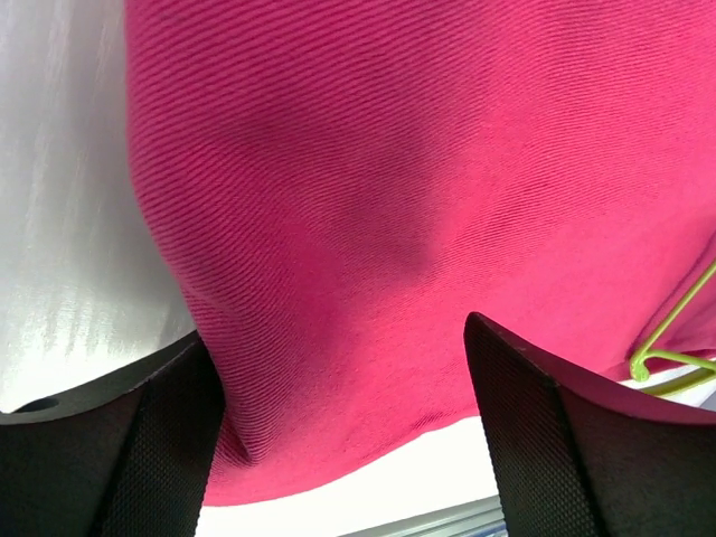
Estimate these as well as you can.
- After a 2.7 cm push forward along its pointing axis, is the end effector still shy of the point at 392,201?
- no
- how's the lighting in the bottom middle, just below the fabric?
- very bright, washed out to white
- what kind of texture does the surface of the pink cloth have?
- it has fine diagonal ribbed lines running across it, like a twill weave.
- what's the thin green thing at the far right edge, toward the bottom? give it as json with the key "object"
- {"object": "thin green bent rod or wire, possibly part of a hanger"}
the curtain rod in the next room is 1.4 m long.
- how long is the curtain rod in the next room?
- the curtain rod in the next room is 1.4 m long.
- Follow the gripper's pointing line: does it get within 2.1 cm of the point at 392,201?
- no
